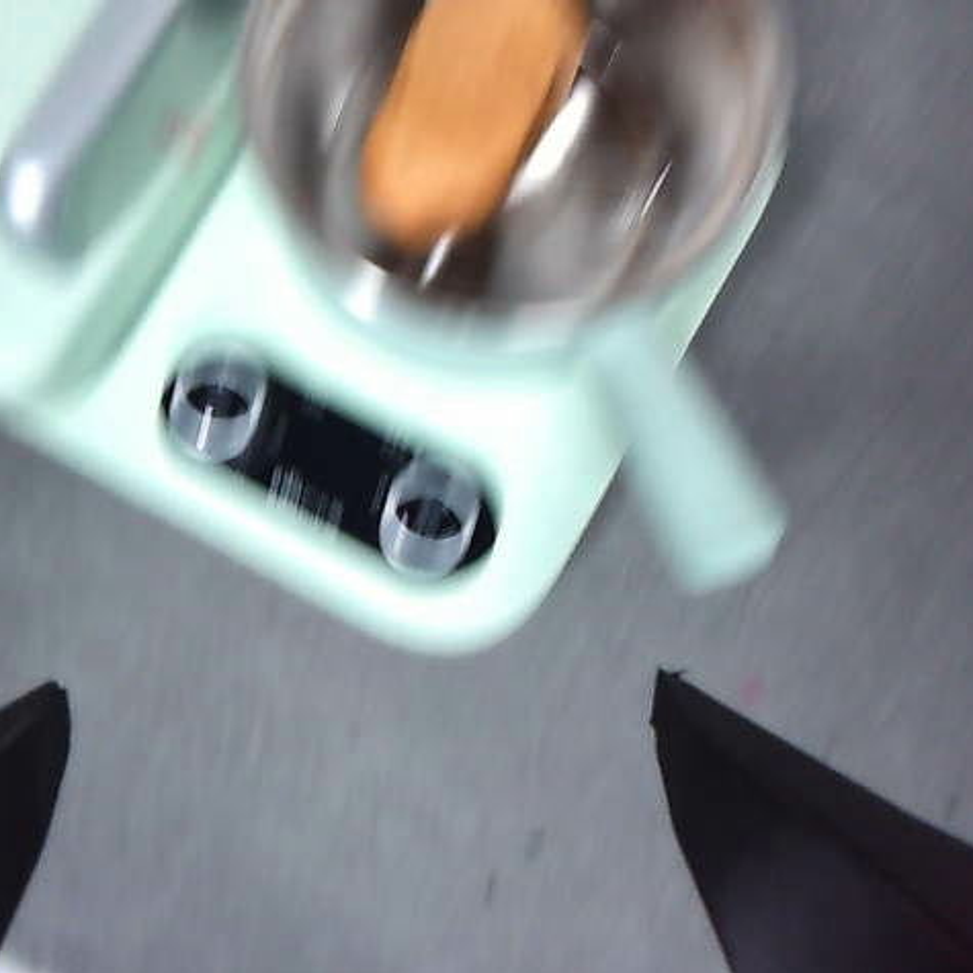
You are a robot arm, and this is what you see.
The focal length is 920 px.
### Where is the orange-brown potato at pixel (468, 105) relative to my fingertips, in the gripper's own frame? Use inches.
In the gripper's own frame, the offset from the fingertips to the orange-brown potato at pixel (468, 105) is 1.2 inches to the right, 3.1 inches up and 7.4 inches forward.

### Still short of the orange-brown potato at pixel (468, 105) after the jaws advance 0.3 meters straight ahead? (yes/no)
No

